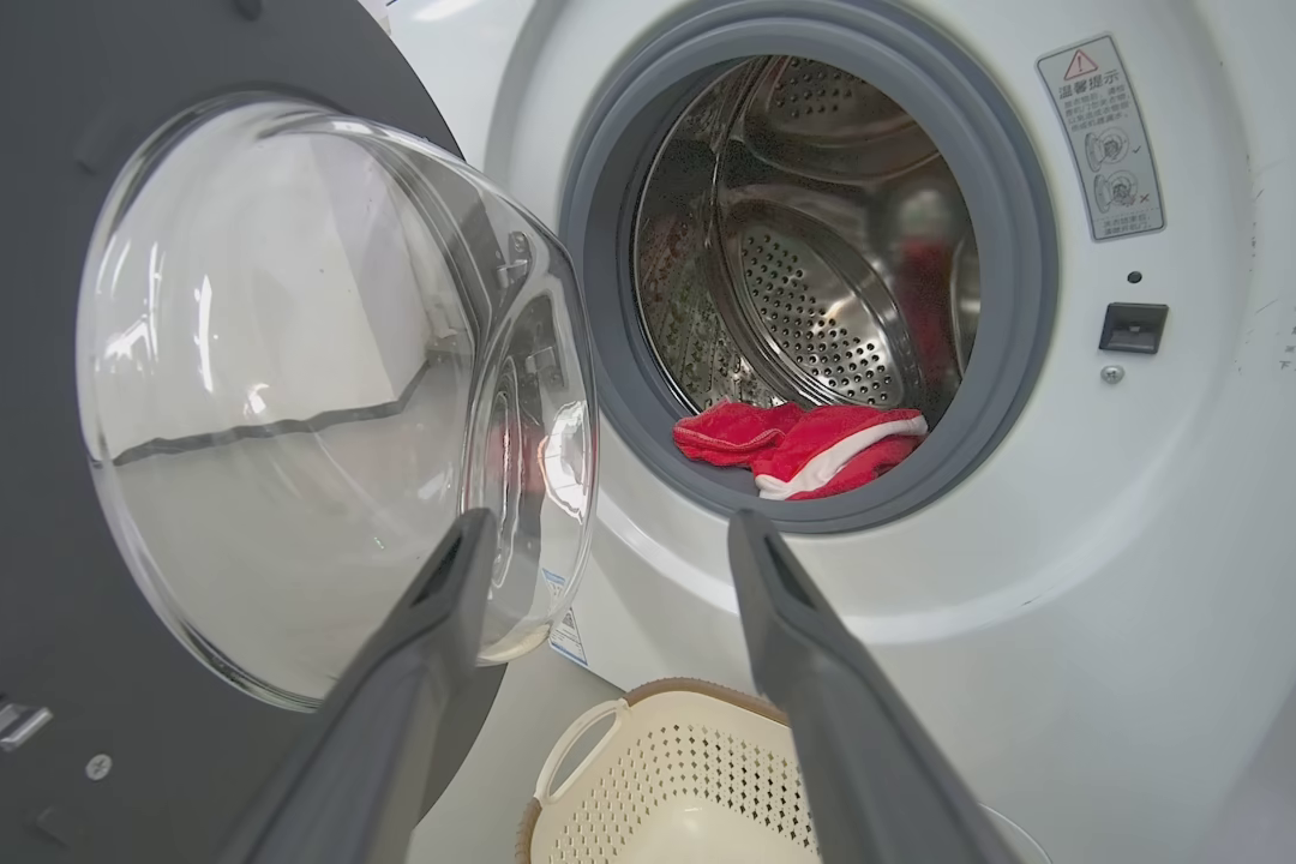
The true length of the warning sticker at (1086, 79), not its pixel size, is 3.2 inches.
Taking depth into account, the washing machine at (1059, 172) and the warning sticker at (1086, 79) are 1.4 inches apart.
